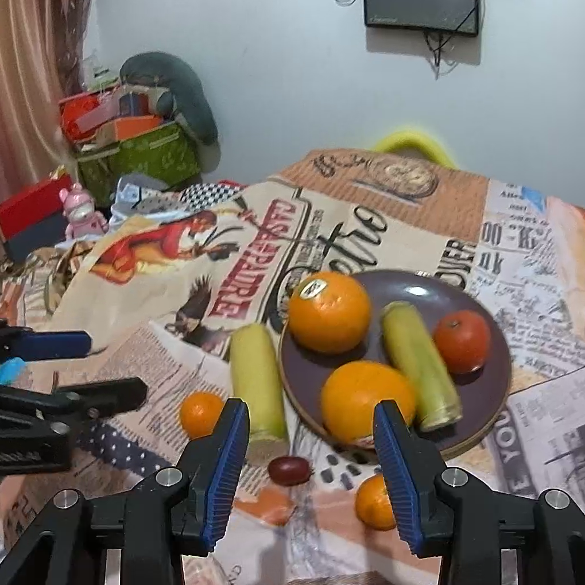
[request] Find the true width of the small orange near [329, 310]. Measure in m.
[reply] 0.064m.
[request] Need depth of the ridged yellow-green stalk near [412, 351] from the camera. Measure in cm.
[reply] 24.8cm.
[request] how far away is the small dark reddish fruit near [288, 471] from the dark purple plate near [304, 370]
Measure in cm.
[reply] 8.7cm.
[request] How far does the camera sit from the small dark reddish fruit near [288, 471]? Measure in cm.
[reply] 21.3cm.
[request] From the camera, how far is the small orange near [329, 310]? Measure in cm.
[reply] 26.2cm.
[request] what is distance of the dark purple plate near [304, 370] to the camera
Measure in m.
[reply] 0.278m.
